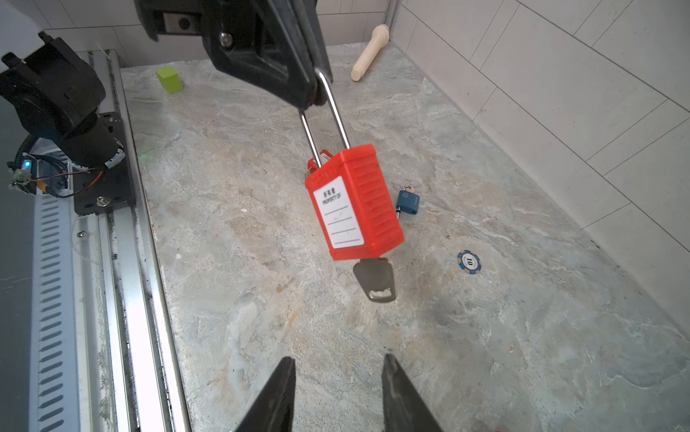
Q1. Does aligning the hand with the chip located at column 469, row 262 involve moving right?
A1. yes

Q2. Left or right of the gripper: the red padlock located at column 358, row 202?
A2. right

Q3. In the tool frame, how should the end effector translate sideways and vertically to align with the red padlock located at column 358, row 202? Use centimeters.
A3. In gripper coordinates, pointing the fingers straight at the red padlock located at column 358, row 202 calls for a shift of 1.2 centimeters right and 5.2 centimeters up.

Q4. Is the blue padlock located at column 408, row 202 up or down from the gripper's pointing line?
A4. In the tool frame, the vertical direction toward the blue padlock located at column 408, row 202 is down.

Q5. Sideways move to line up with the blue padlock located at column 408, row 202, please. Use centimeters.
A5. 13.9 centimeters right to line up with the blue padlock located at column 408, row 202.

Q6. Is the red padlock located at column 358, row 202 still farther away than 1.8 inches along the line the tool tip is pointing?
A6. no

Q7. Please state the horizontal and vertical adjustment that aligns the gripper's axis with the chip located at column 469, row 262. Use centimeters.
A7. In gripper coordinates, pointing the fingers straight at the chip located at column 469, row 262 calls for a shift of 23.3 centimeters right and 13.7 centimeters down.

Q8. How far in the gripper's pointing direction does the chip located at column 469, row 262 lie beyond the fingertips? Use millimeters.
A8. 277 millimeters more.

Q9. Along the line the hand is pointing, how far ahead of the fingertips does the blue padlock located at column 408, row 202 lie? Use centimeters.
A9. Estimated 34.4 centimeters.

